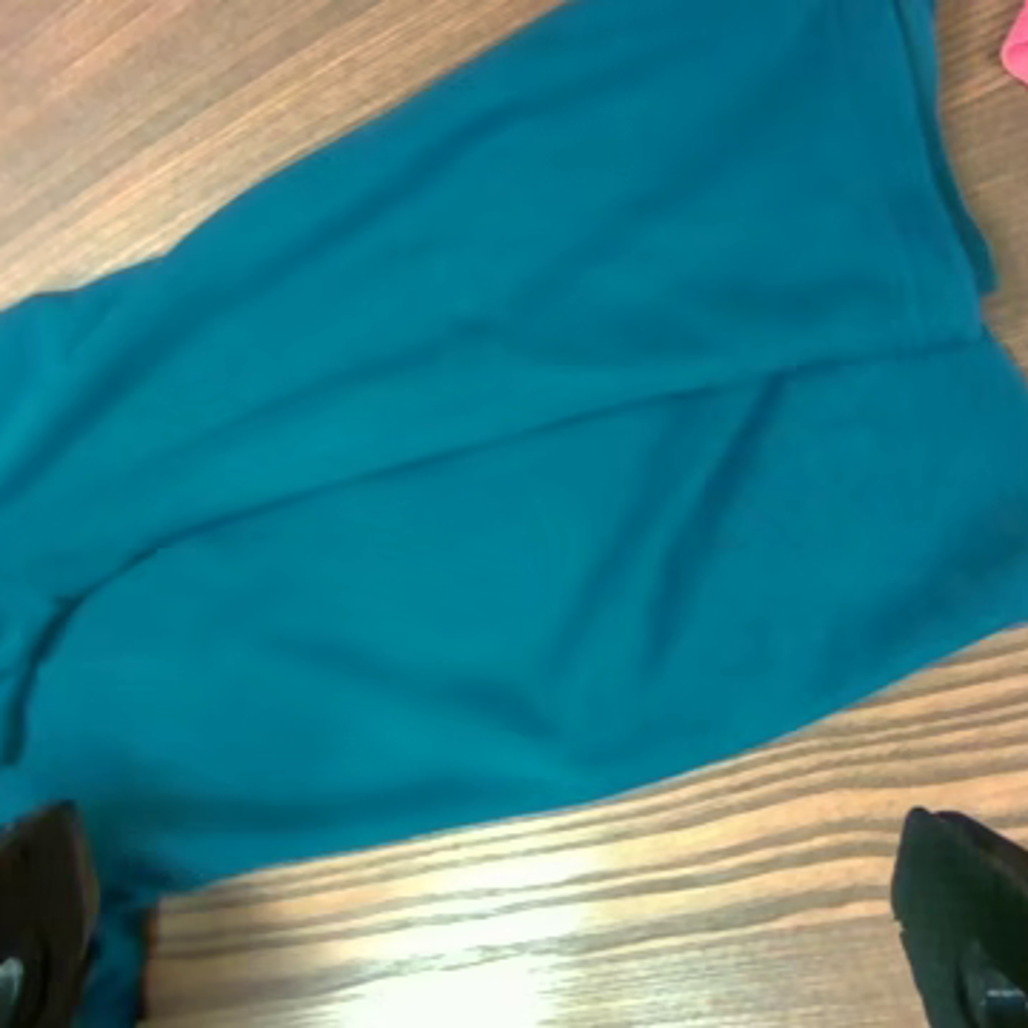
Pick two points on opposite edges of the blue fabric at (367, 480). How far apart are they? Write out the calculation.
True size ≈ 30.3 cm
Edges: (251, 193), (503, 815)
Apparent size = √((503 - 251)² + (815 - 193)²) = 671 px
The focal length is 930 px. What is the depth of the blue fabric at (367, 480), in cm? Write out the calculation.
Distance = focal length · true size / apparent size = 930 · 30.3 / 671 = 42.0 cm
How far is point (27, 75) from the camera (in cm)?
49.3
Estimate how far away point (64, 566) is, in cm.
48.1
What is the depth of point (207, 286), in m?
0.436
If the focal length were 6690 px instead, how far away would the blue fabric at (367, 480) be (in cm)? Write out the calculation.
Distance = focal length · true size / apparent size = 6690 · 30.3 / 671 = 302.1 cm
